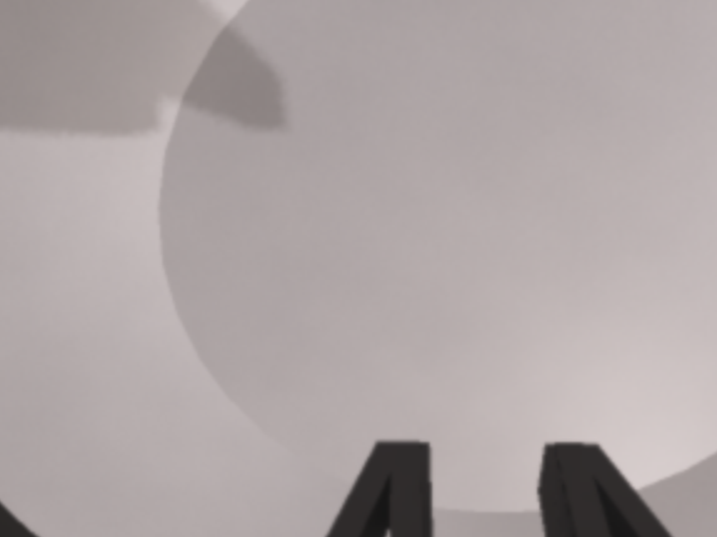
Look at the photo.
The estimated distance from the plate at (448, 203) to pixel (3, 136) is 68 millimeters.
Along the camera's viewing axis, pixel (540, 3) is 119 millimeters out.
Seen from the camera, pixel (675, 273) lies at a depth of 140 millimeters.
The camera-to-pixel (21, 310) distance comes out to 143 millimeters.
